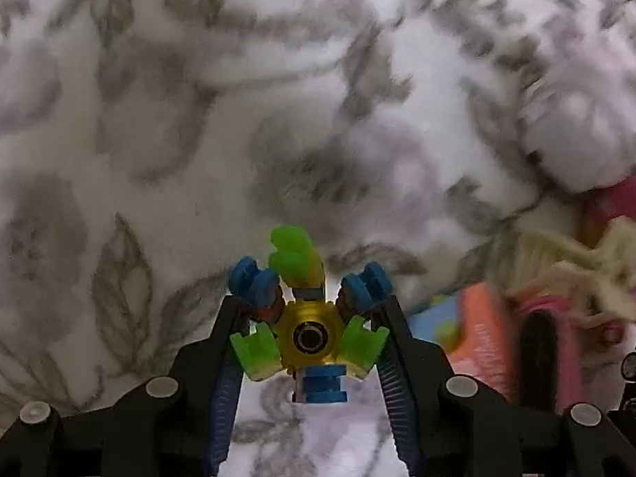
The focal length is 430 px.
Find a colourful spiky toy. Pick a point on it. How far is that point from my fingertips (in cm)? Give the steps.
Where the fingertips would meet: at (305, 309), depth ≈ 13.1 cm
Colourful spiky toy: at (313, 337), depth ≈ 9.5 cm
Forward = object depth - fingertip depth = 9.5 - 13.1 = -3.6 cm
Right of the fingertips ≈ 0.2 cm
Down from the fingertips ≈ -0.3 cm
Straight-line distance = sqrt(forward^2 + right^2 + down^2) = sqrt((-3.6)^2 + 0.2^2 + (-0.3)^2) = 3.6 cm
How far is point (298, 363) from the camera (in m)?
0.094
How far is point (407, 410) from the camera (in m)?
0.075
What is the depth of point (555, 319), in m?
0.123
